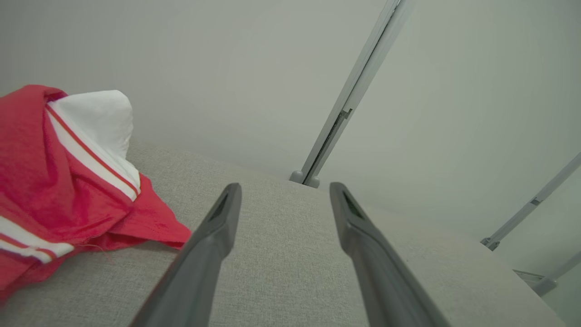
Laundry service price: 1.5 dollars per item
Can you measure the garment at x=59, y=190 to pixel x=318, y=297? 25.4cm
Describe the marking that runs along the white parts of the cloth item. thin red stripes
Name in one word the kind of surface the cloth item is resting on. table
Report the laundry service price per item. The laundry service costs 1.5 dollars per item.
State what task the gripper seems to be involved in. handling or folding clothing
